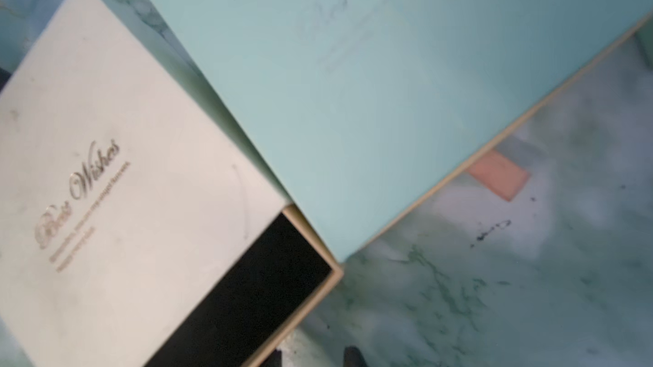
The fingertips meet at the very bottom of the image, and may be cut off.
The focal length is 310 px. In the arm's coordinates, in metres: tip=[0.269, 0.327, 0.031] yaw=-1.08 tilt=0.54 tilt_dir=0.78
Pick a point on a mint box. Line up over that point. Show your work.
Mint box: at (393, 66)
Going straight down, the gripper lands at: (313, 339)
Gap right in the image ≈ 0.025 m
Gap up in the image ≈ 0.079 m
Image right, in the arm's axes = (cos(yaw), sin(yaw)) = (cos(-1.08), sin(-1.08)) = (0.471, -0.882)
Image up, in the arm's axes = (-sin(yaw), cos(yaw)) = (0.882, 0.471)
Move = gap right * image right + gap up * image up = 0.025 * (0.471, -0.882) + 0.079 * (0.882, 0.471) = (0.081, 0.015) m
Goal = tip + move = (0.269, 0.327) + (0.081, 0.015) = (0.350, 0.342) m
Distance to move = sqrt(0.081^2 + 0.015^2) = 0.082 m
Lined up before the move (within 0.02 m)? 0.082 >= 0.02, so no
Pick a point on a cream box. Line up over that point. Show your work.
Cream box: at (94, 188)
Going straight down, the gripper lands at: (313, 339)
Gap right in the image ≈ -0.065 m
Gap up in the image ≈ 0.051 m
Image right, in the arm's axes = (cos(yaw), sin(yaw)) = (cos(-1.08), sin(-1.08)) = (0.471, -0.882)
Image up, in the arm's axes = (-sin(yaw), cos(yaw)) = (0.882, 0.471)
Move = gap right * image right + gap up * image up = -0.065 * (0.471, -0.882) + 0.051 * (0.882, 0.471) = (0.014, 0.081) m
Goal = tip + move = (0.269, 0.327) + (0.014, 0.081) = (0.283, 0.408) m
Distance to move = sqrt(0.014^2 + 0.081^2) = 0.082 m
Lined up before the move (within 0.02 m)? 0.082 >= 0.02, so no
